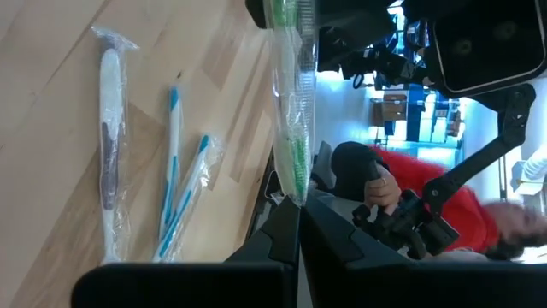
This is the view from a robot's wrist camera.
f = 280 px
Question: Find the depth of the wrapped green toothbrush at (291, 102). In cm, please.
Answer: It's roughly 9.7 centimetres from the lens.

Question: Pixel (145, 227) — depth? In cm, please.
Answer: 23.0 centimetres or so.

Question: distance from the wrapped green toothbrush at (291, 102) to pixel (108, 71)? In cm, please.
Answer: Around 15.5 centimetres, point to point.

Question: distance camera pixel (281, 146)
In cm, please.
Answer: It's 10.0 centimetres away.

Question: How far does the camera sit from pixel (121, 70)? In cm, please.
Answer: About 19.6 centimetres from the camera.

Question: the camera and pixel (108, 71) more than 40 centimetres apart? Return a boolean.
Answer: false

